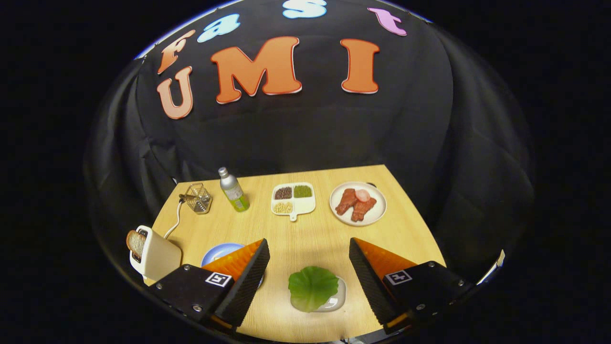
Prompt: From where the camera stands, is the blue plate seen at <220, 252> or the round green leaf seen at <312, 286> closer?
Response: round green leaf

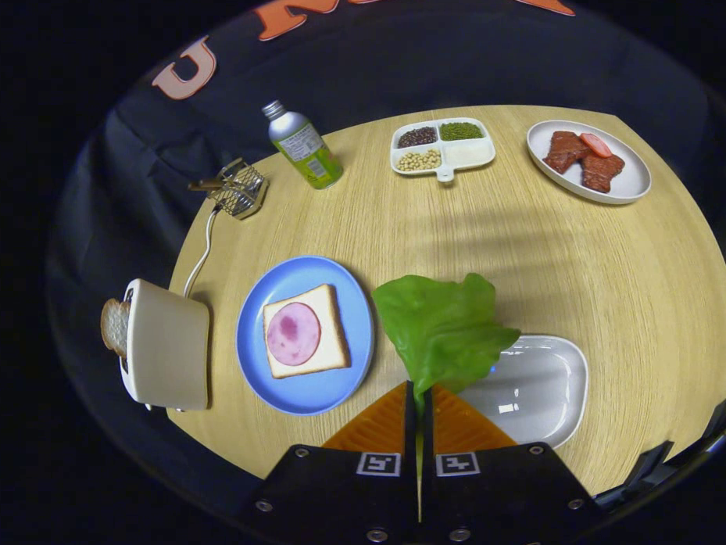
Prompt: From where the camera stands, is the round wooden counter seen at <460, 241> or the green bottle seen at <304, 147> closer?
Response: round wooden counter

